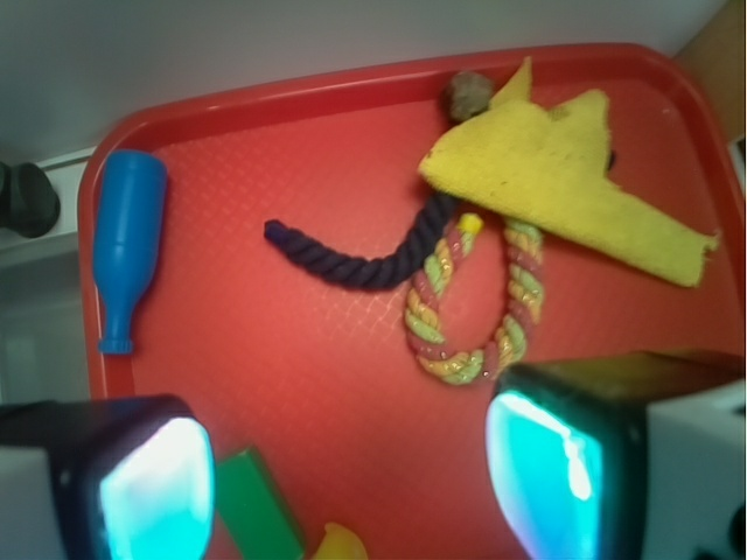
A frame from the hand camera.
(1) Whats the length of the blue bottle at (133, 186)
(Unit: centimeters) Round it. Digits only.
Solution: 11
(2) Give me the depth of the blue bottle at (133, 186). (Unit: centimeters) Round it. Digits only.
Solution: 21
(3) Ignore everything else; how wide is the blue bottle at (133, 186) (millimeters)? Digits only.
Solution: 32
